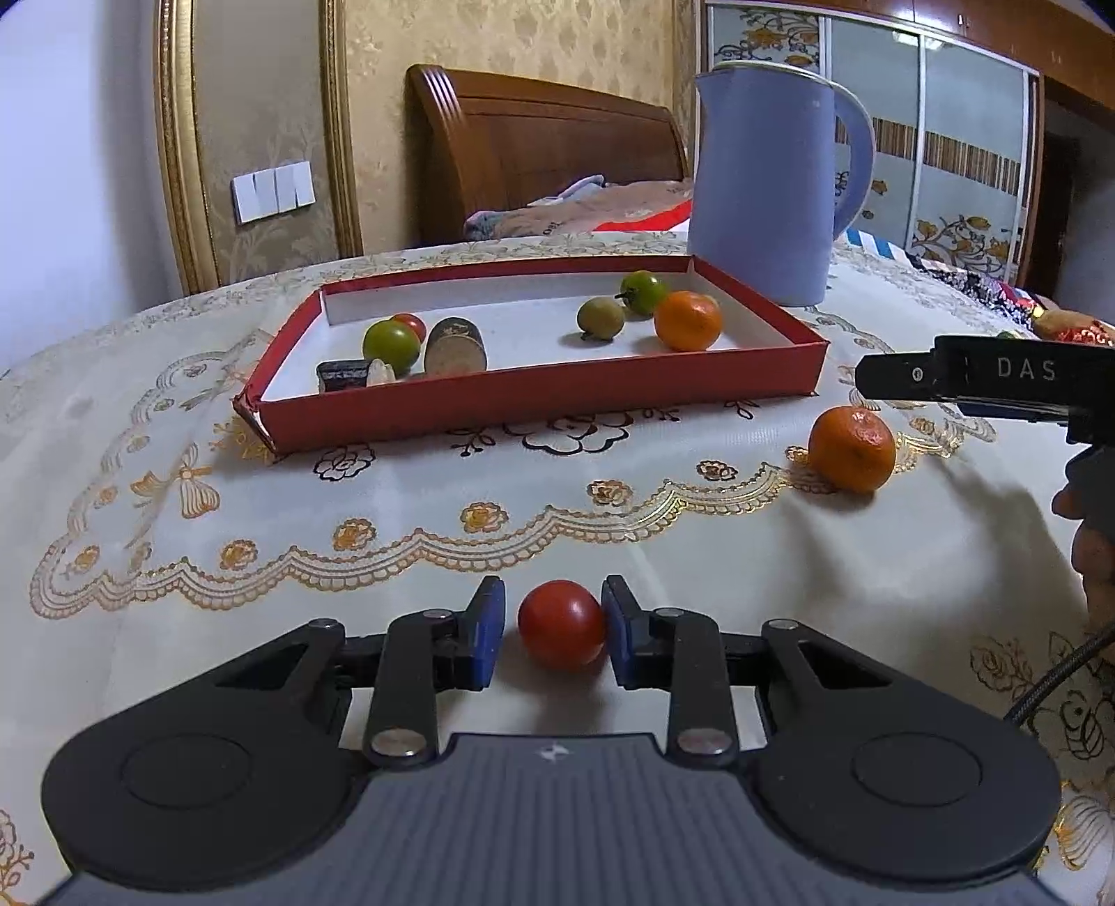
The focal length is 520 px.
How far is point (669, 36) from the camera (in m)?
2.09
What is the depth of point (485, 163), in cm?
117.1
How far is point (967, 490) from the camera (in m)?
0.22
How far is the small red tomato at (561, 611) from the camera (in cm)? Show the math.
True size ≈ 2.6 cm
Edges: (561, 579), (561, 672)
Size in the image = 672 − 579 = 93 px
Depth = focal length × true size ÷ size in the image = 520 × 2.6 ÷ 93 = 14.5 cm
